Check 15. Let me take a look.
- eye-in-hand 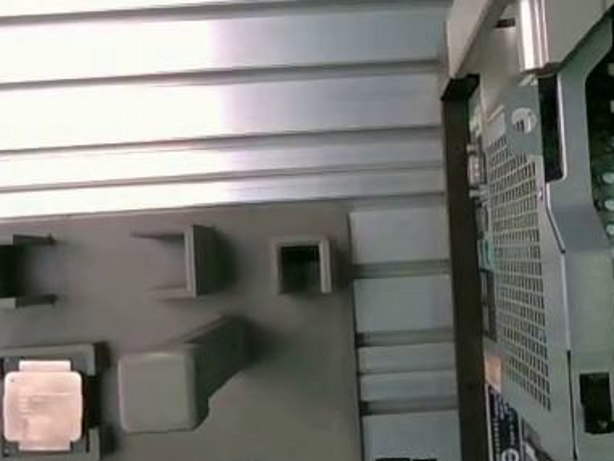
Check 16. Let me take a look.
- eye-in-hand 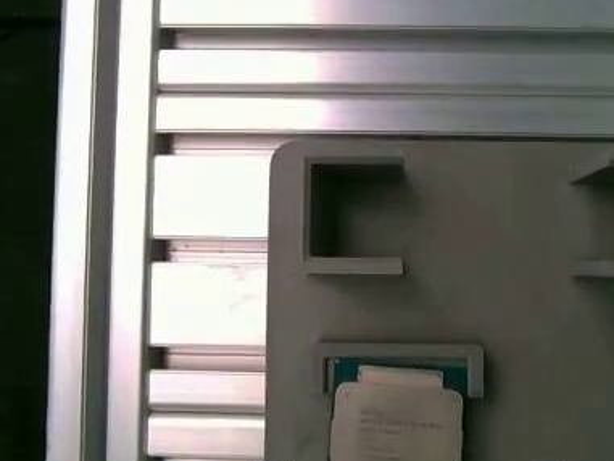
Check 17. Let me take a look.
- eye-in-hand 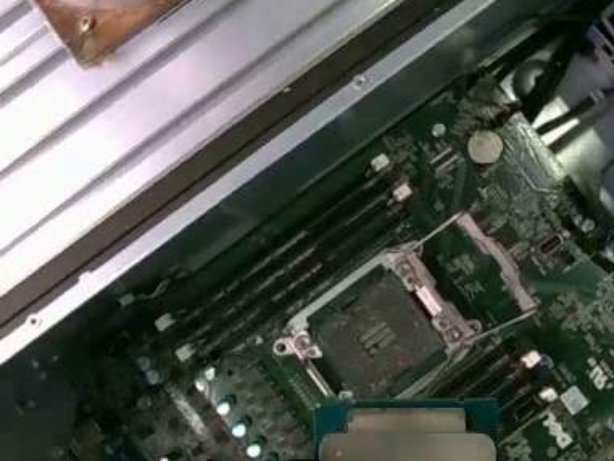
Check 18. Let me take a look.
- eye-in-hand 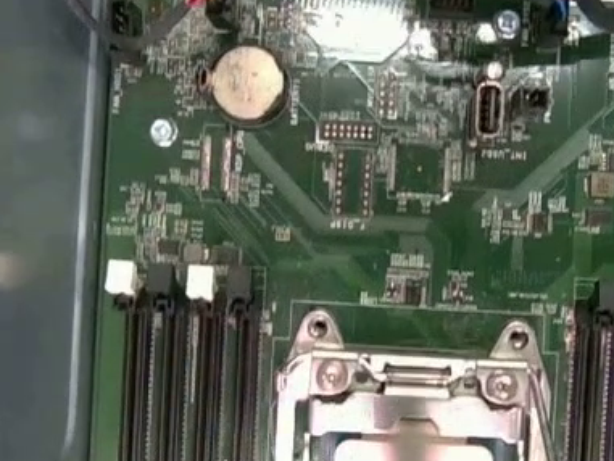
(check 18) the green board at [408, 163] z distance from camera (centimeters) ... 18
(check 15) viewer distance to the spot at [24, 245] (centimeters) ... 39
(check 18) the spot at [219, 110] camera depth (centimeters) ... 18
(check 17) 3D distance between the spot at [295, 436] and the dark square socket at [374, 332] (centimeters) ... 7
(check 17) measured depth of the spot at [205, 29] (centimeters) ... 40
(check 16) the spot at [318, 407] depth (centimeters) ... 23
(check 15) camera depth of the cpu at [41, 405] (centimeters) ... 36
